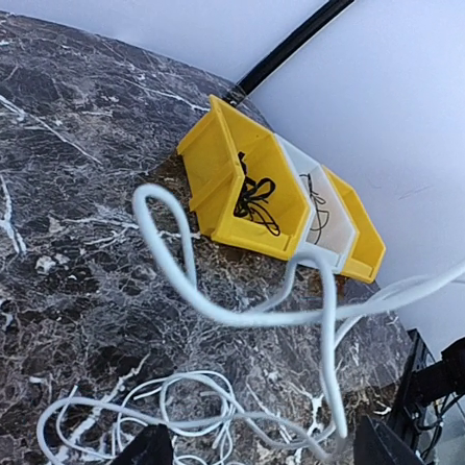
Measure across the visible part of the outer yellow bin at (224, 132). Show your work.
Physical span ≈ 17.8 cm
Opposite edges: (178, 145), (304, 225)
Span in the image = √((304 − 178)² + (225 − 145)²) = 149 px
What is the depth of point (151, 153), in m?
0.382
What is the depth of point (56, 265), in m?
0.226
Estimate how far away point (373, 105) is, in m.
0.722
